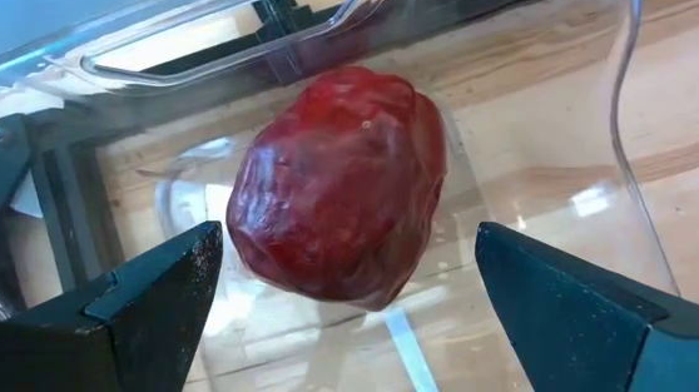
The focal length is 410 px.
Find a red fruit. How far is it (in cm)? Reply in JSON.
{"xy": [341, 185], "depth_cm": 11.6}
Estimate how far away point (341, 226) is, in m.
0.115
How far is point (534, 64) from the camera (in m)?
0.190
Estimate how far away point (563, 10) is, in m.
0.191
